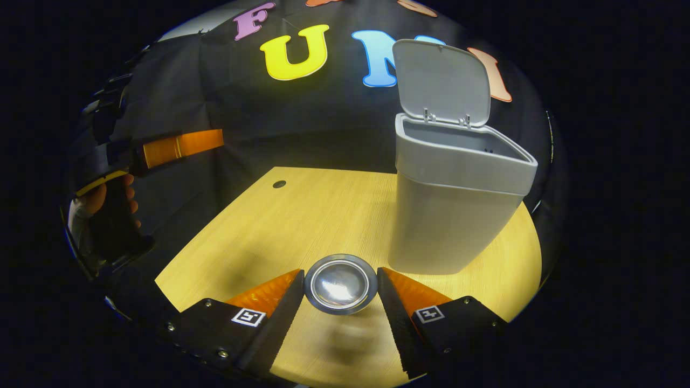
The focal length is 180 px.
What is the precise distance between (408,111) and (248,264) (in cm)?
50.3

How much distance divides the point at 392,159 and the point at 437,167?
48.7cm

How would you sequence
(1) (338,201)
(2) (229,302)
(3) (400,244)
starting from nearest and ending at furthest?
(2) (229,302) < (3) (400,244) < (1) (338,201)

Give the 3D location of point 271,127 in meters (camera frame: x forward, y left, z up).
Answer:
(0.609, 0.293, 0.328)

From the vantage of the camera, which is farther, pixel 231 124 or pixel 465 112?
pixel 231 124

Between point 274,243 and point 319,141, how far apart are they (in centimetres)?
44.7

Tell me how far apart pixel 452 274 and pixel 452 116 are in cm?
35.6

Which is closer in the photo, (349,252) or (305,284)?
(305,284)

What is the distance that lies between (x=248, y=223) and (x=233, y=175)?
1.806 ft

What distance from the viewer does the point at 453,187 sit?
0.494ft

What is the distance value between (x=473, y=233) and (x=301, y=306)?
1.036ft

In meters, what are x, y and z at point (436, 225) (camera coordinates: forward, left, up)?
(0.195, -0.120, -0.039)

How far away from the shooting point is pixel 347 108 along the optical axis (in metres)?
0.514

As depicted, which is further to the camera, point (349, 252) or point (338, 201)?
point (338, 201)

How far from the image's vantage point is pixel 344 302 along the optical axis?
11.3 cm

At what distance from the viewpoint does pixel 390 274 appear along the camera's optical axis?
12.9cm

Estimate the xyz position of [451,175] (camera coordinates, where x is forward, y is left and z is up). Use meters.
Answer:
(0.144, -0.107, 0.025)

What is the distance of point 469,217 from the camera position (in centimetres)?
16.9

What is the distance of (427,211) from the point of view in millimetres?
186

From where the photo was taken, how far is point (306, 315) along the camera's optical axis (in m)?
0.236

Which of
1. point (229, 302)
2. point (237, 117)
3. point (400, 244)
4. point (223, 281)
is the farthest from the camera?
point (237, 117)

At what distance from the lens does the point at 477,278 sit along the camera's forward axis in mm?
242

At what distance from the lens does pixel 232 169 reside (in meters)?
0.797
